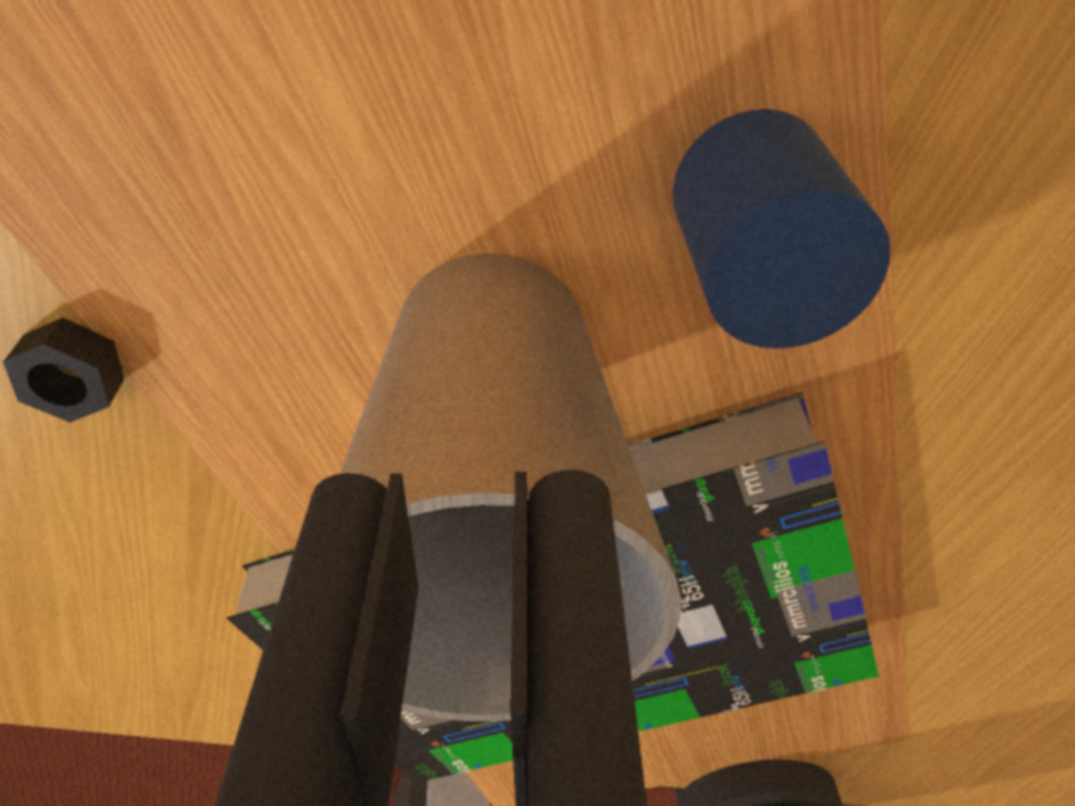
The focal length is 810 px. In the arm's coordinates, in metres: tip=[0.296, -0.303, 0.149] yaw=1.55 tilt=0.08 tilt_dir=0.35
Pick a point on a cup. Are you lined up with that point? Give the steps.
Cup: at (462, 439)
Going straight down, the gripper lands at: (478, 141)
Gap right in the image ~ -0.003 m
Gap up in the image ~ -0.023 m
Image right, in the arm's axes = (cos(yaw), sin(yaw)) = (cos(1.55), sin(1.55)) = (0.021, 1.000)
Image up, in the arm's axes = (-sin(yaw), cos(yaw)) = (-1.000, 0.021)
Move = gap right * image right + gap up * image up = -0.003 * (0.021, 1.000) + (-0.023) * (-1.000, 0.021) = (0.023, -0.003) m
Target = tip + move = (0.296, -0.303) + (0.023, -0.003) = (0.319, -0.306) m
Distance to move = sqrt(0.023**2 + (-0.003)**2) = 0.023 m
Lined up (within 0.02 m)? 0.023 >= 0.02, so no
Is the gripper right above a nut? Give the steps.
Nut: at (58, 384)
Going straight down, the gripper lands at: (478, 141)
Gap right in the image ~ -0.130 m
Gap up in the image ~ -0.071 m
Image right, in the arm's axes = (cos(yaw), sin(yaw)) = (cos(1.55), sin(1.55)) = (0.021, 1.000)
Image up, in the arm's axes = (-sin(yaw), cos(yaw)) = (-1.000, 0.021)
Move = gap right * image right + gap up * image up = -0.130 * (0.021, 1.000) + (-0.071) * (-1.000, 0.021) = (0.068, -0.131) m
Target = tip + move = (0.296, -0.303) + (0.068, -0.131) = (0.364, -0.434) m
Distance to move = sqrt(0.068**2 + (-0.131)**2) = 0.148 m
Lined up (within 0.02 m)? 0.148 >= 0.02, so no
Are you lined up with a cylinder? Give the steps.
Cylinder: at (777, 230)
Going straight down, the gripper lands at: (478, 141)
Gap right in the image ~ 0.065 m
Gap up in the image ~ -0.003 m
Image right, in the arm's axes = (cos(yaw), sin(yaw)) = (cos(1.55), sin(1.55)) = (0.021, 1.000)
Image up, in the arm's axes = (-sin(yaw), cos(yaw)) = (-1.000, 0.021)
Move = gap right * image right + gap up * image up = 0.065 * (0.021, 1.000) + (-0.003) * (-1.000, 0.021) = (0.004, 0.065) m
Target = tip + move = (0.296, -0.303) + (0.004, 0.065) = (0.300, -0.238) m
Distance to move = sqrt(0.004**2 + 0.065**2) = 0.065 m
Lined up (within 0.02 m)? 0.065 >= 0.02, so no
